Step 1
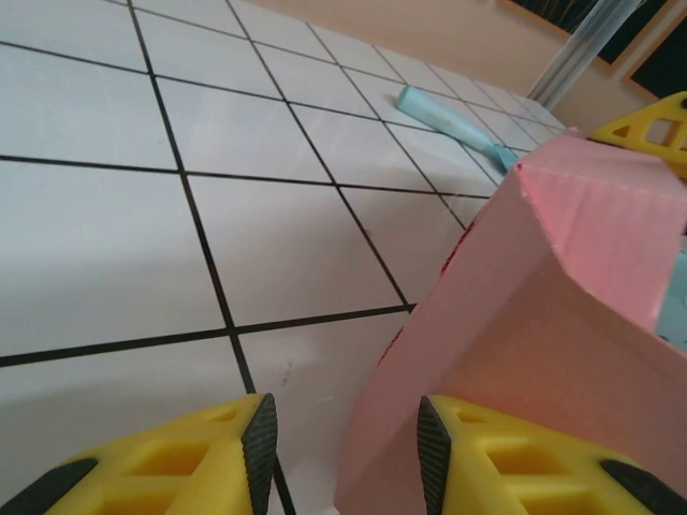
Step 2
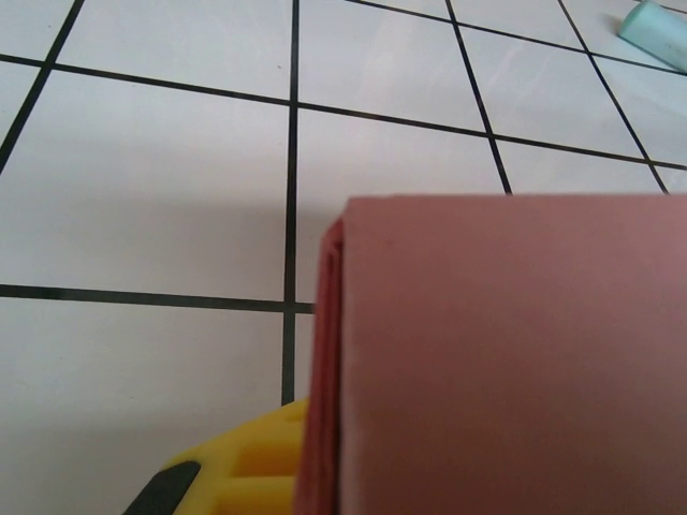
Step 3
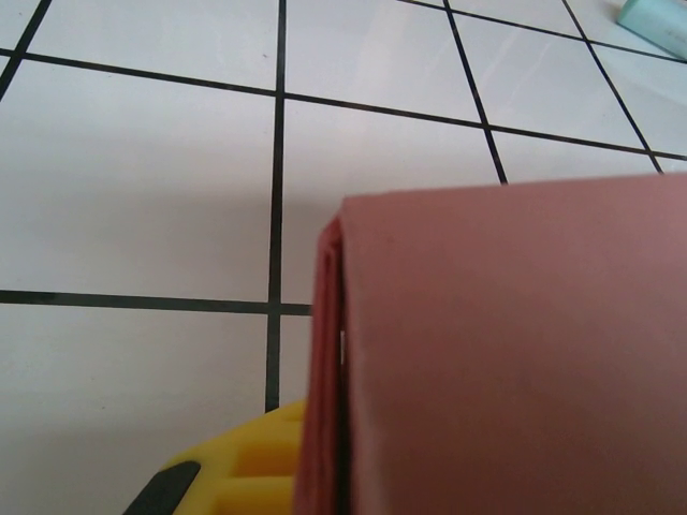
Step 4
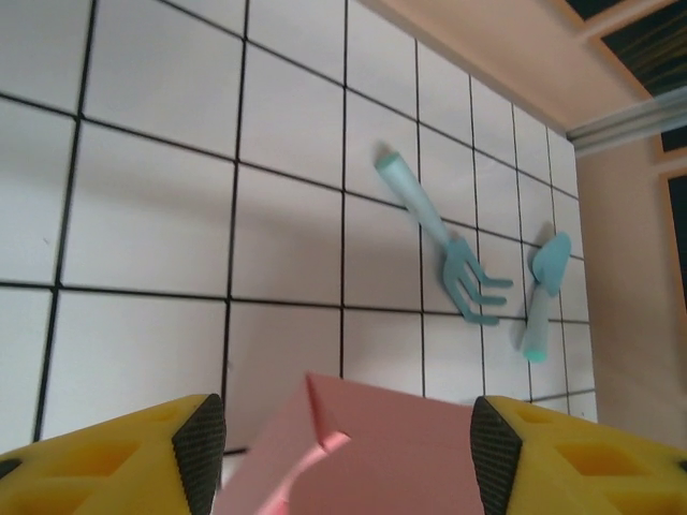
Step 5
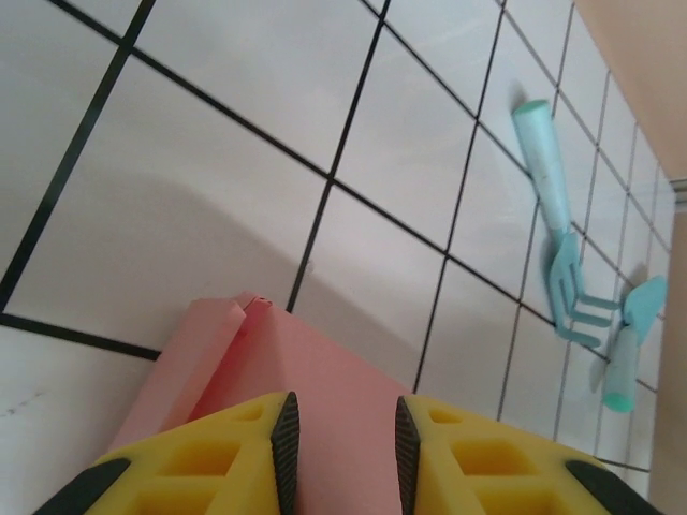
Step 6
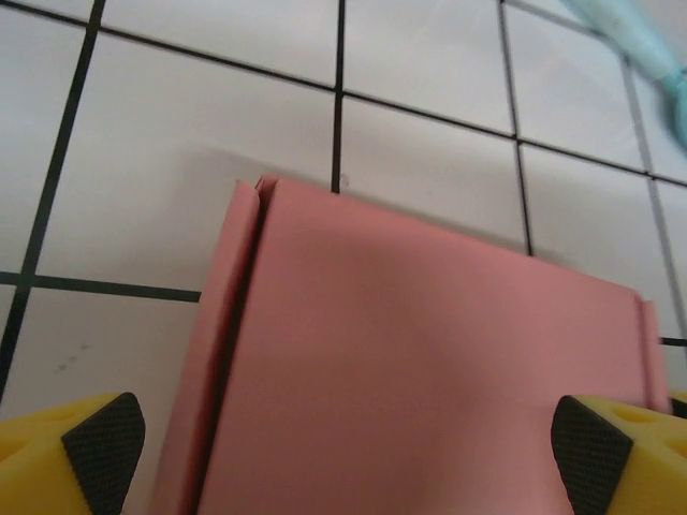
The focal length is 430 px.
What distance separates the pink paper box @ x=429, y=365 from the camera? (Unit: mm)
It's about 126 millimetres away.
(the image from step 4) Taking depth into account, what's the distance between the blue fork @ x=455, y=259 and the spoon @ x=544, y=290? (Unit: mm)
They're about 183 millimetres apart.
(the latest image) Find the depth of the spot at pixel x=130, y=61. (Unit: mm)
162 millimetres.
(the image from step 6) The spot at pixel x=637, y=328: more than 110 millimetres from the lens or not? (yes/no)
yes
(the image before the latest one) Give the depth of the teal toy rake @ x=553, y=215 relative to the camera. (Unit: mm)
Roughly 341 millimetres from the viewpoint.
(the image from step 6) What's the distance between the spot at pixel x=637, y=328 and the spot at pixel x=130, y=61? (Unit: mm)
Somewhere around 218 millimetres.
